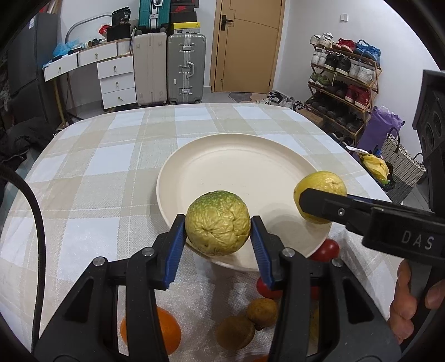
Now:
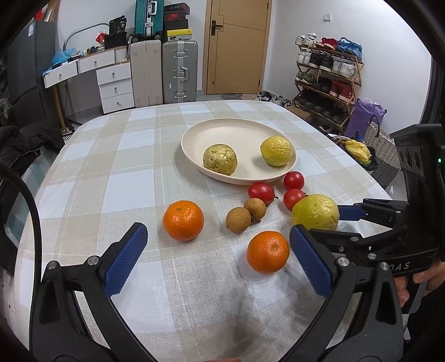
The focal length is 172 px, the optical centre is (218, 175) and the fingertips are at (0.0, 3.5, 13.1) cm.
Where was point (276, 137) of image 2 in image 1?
[320, 177]
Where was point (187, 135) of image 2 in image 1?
[173, 161]
